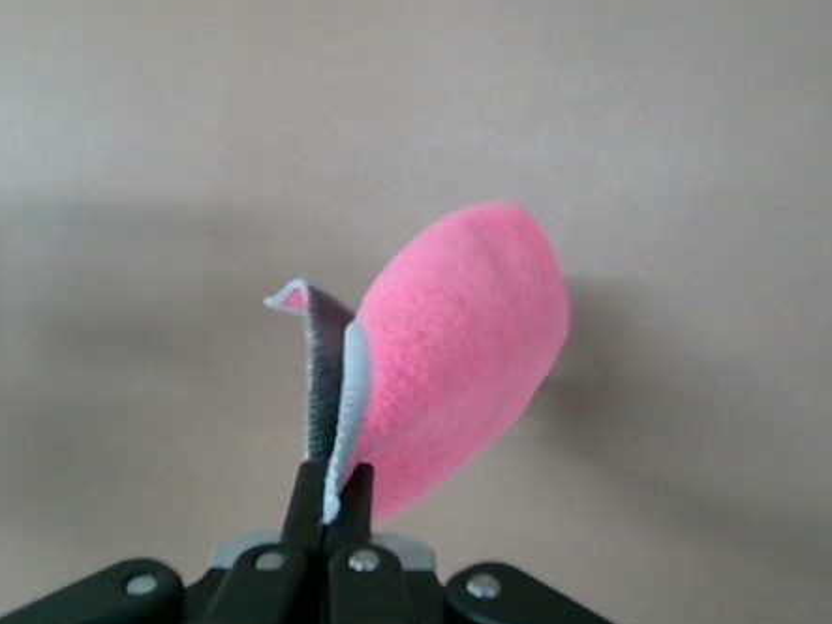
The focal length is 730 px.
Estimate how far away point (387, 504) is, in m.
0.180
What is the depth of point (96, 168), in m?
0.676
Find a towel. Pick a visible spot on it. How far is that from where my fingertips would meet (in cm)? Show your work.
Where the fingertips would meet: pixel (339, 508), depth ≈ 16.4 cm
Towel: pixel (462, 350), depth ≈ 19.3 cm
Ahead = object depth − fingertip depth = 19.3 − 16.4 = 2.9 cm
Right of the fingertips ≈ 3.1 cm
Down from the fingertips ≈ -3.1 cm
Total distance = √(ahead² + right² + down²) = √(2.9² + 3.1² + (-3.1)²) = 5.3 cm
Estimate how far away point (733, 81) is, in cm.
48.0
